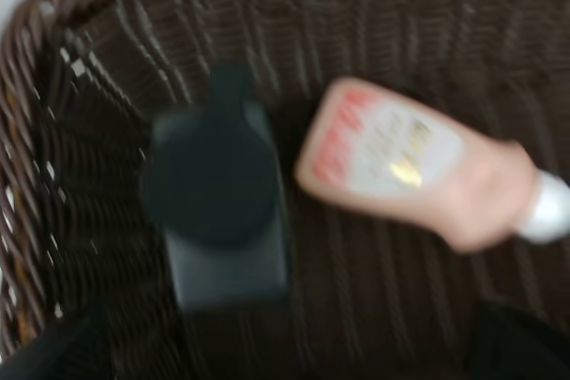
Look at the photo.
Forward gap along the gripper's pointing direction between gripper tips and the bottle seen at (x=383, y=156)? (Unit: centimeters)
About 9.3 centimeters.
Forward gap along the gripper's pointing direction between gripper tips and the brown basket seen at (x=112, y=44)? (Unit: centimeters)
About 10.4 centimeters.
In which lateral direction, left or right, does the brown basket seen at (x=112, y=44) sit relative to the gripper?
left
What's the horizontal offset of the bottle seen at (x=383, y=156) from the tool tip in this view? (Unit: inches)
It comes to 1.5 inches right.
